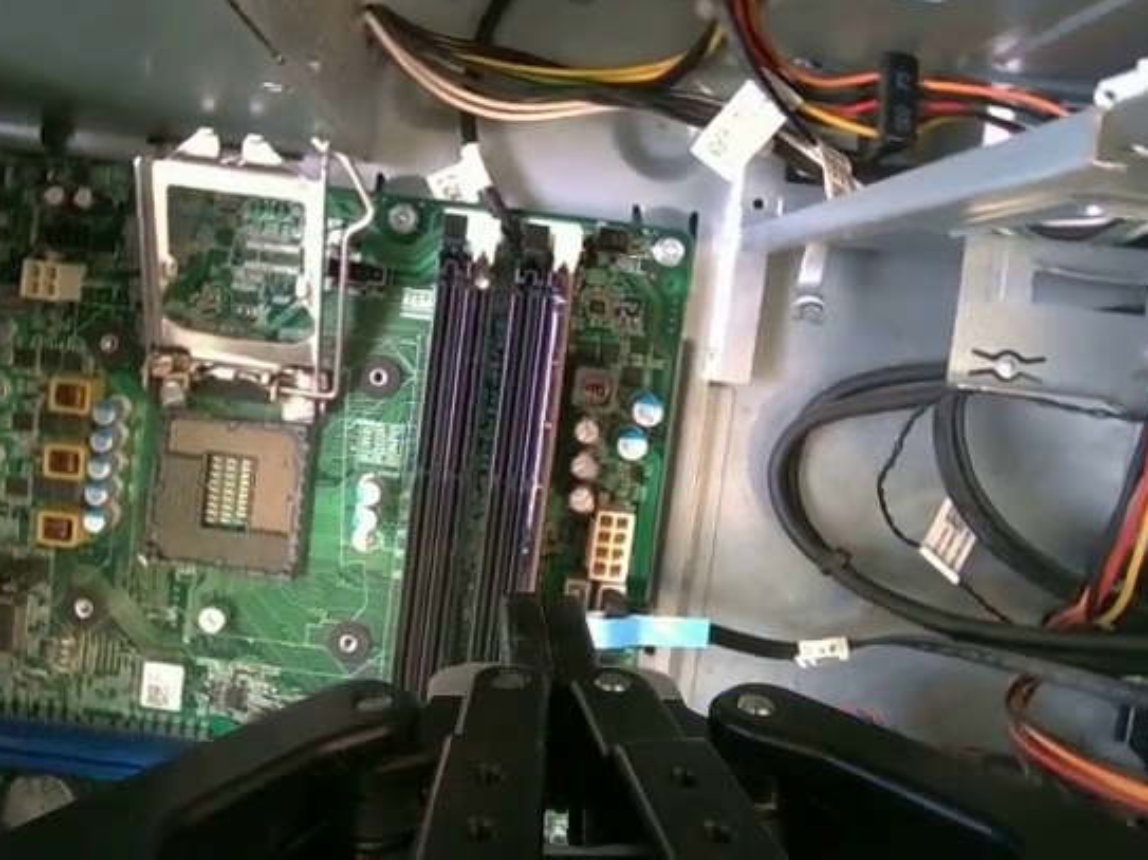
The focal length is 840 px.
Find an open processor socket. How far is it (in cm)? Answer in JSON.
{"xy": [235, 482], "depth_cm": 23.0}
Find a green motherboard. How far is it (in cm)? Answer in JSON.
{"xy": [1, 377], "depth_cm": 22.8}
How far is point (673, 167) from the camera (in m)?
0.235
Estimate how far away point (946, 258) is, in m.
0.232
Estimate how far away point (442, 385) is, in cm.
22.3
